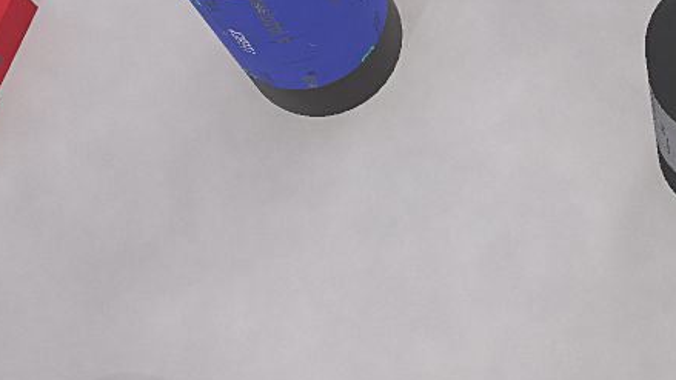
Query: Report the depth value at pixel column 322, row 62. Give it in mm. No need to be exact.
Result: 772 mm.
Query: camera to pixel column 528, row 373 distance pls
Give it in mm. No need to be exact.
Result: 785 mm.
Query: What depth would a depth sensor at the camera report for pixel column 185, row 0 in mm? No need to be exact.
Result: 866 mm.
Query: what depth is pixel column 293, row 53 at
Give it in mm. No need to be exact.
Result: 755 mm.
